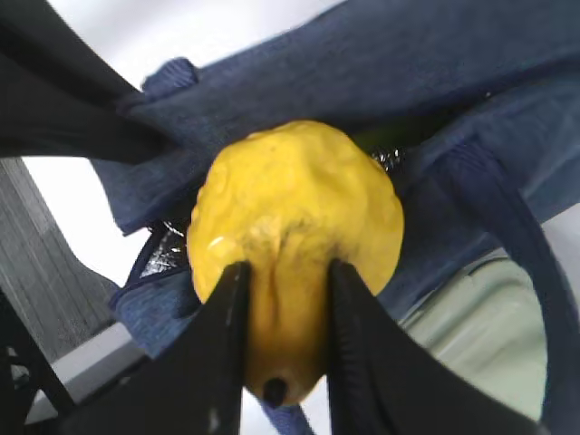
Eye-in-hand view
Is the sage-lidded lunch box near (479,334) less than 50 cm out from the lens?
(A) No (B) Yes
B
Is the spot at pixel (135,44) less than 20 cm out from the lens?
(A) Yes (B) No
B
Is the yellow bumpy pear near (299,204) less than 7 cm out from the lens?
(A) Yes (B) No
B
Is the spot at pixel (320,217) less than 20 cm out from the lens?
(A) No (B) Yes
B
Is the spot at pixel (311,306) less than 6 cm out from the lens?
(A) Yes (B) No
B
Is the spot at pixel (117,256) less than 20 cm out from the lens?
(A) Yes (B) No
B
